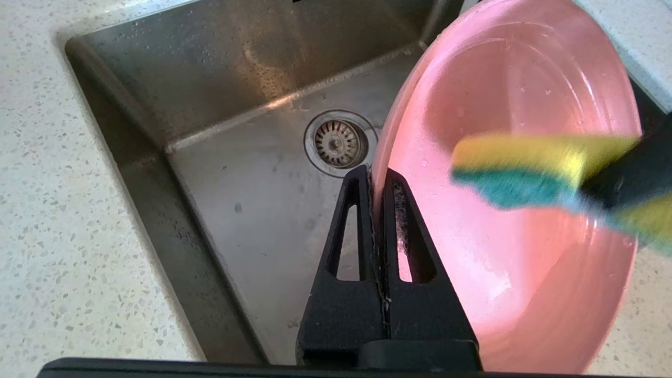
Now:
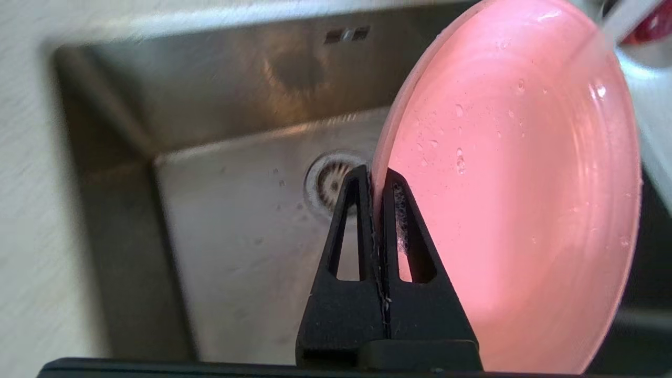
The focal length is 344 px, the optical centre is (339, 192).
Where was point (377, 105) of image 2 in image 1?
[356, 63]
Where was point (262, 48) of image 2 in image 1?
[238, 17]
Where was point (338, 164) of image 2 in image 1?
[331, 123]
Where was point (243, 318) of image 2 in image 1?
[274, 272]
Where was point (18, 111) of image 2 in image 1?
[48, 91]
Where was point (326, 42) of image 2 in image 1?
[293, 2]
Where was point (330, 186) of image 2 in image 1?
[328, 143]
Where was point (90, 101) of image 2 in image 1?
[101, 90]
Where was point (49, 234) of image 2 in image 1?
[95, 180]
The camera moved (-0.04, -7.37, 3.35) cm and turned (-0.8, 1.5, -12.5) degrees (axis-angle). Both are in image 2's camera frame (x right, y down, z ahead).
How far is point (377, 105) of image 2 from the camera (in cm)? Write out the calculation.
In image 1: (356, 63)
Lens distortion: small
Without the rotation = (356, 63) rotated by (0.8, -1.5, 12.5) degrees = (375, 64)
Disparity in y = 64 - 105 = -41 px
Pixels from centre = 64 - 192 = -128 px
Depth = (focal length × move down - pixels from centre × move ahead) / disparity = (344 × (-7.37) - (-128) × 3.35) / (-41) = (-2535.28 - (-428.8)) / (-41) = -2106.48 / (-41) = 51.4 cm
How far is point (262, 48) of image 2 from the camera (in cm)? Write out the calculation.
In image 1: (238, 17)
Lens distortion: small
Without the rotation = (238, 17) rotated by (0.8, -1.5, 12.5) degrees = (269, -9)
Disparity in y = -9 - 48 = -57 px
Pixels from centre = -9 - 192 = -201 px
Depth = (focal length × move down - pixels from centre × move ahead) / disparity = (344 × (-7.37) - (-201) × 3.35) / (-57) = (-2535.28 - (-673.35)) / (-57) = -1861.93 / (-57) = 32.7 cm
